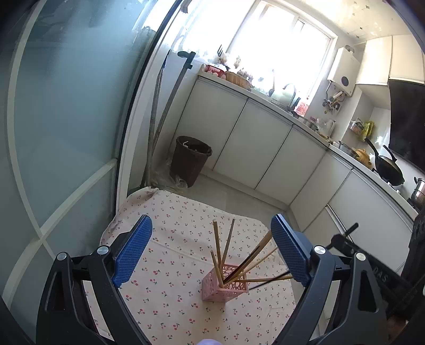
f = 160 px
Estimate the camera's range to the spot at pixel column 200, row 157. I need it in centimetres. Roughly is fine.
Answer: 103 cm.
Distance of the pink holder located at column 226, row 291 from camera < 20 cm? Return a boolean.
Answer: False
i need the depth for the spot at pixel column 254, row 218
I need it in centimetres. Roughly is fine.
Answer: 120 cm.
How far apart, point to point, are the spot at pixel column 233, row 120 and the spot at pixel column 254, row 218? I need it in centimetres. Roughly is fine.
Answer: 76 cm.
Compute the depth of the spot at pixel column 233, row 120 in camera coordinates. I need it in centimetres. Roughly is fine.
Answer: 116 cm.
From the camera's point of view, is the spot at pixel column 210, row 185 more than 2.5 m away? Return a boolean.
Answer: False
